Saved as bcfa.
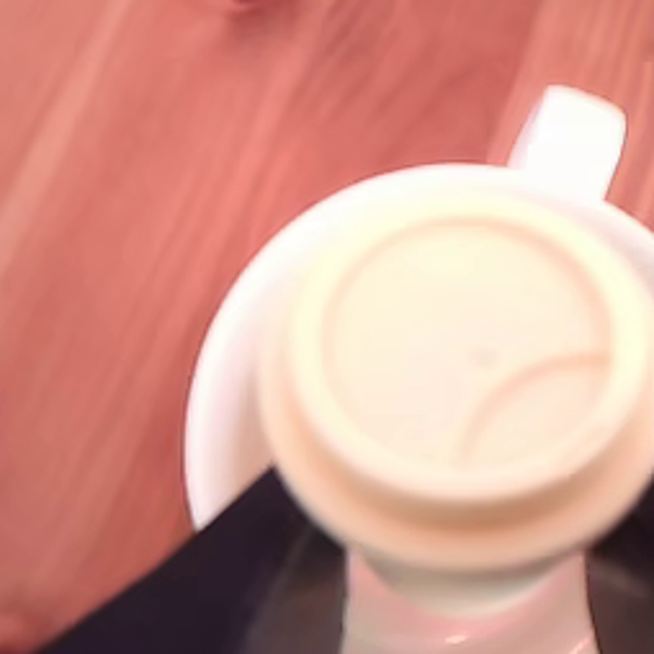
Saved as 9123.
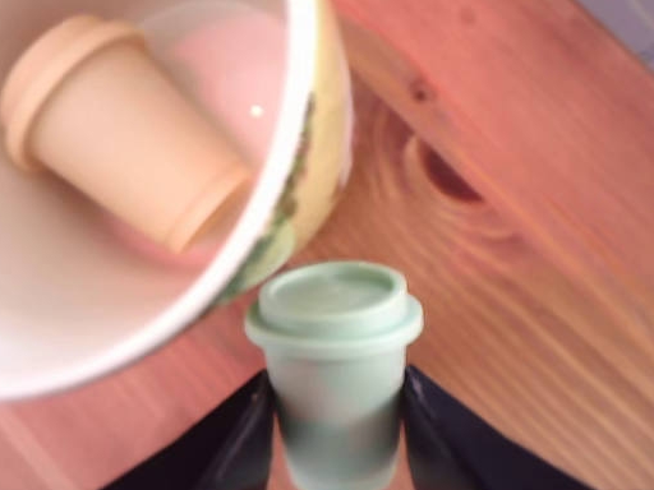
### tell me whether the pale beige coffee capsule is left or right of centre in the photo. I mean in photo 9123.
Left

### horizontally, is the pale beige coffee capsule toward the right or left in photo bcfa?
Right

